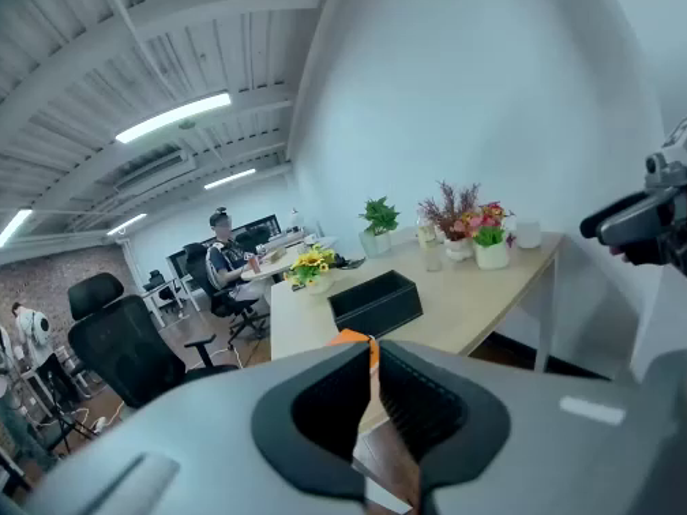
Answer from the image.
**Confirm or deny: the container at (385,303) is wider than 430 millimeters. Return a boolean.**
False

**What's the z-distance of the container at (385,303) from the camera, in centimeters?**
Close to 45.2 centimeters.

